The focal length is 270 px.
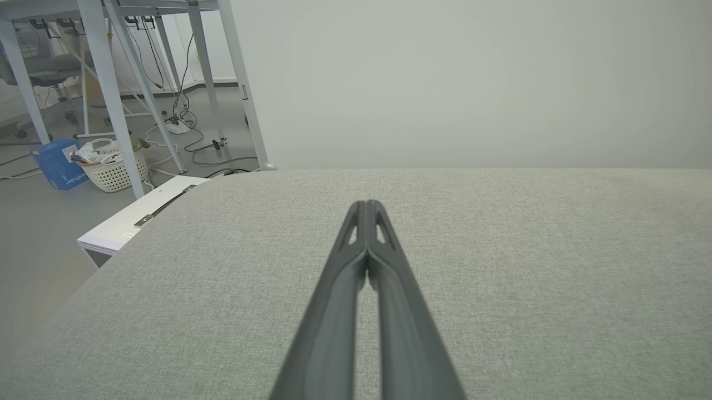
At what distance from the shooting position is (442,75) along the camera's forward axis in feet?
1.88

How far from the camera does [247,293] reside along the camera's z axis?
258 mm

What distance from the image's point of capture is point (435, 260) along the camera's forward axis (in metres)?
0.27

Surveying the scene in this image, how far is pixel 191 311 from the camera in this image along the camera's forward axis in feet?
0.81

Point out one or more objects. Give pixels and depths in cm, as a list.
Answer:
- basket (112,166): 114.6 cm

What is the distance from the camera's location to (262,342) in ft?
0.72

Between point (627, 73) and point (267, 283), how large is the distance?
0.76 meters

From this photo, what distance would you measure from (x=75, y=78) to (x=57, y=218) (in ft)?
5.30

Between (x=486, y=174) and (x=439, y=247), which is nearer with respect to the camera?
(x=439, y=247)

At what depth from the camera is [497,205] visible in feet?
1.13

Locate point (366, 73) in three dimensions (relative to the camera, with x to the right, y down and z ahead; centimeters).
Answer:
(2.3, -25.8, 59.3)

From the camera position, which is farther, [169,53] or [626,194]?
[169,53]

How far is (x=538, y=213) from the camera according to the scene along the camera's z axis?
32.7 centimetres

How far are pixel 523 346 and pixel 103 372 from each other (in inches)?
13.06

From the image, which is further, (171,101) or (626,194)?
(171,101)

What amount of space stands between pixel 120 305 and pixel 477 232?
14.90 inches

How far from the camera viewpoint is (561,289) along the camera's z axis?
237 mm

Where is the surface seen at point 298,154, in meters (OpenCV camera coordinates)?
(-0.154, -0.098, 0.737)
